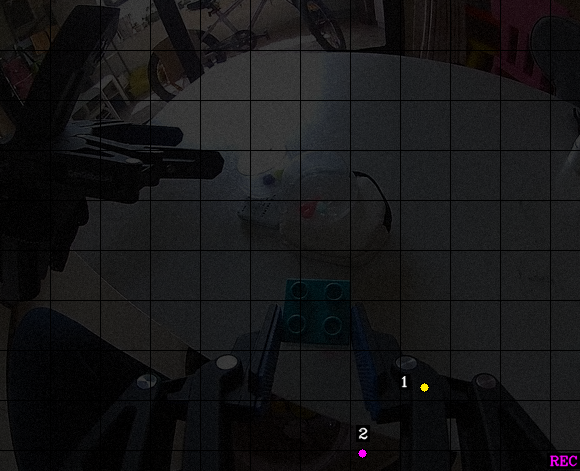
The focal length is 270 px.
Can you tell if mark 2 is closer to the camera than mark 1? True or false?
False.
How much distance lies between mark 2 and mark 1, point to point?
About 575 mm.
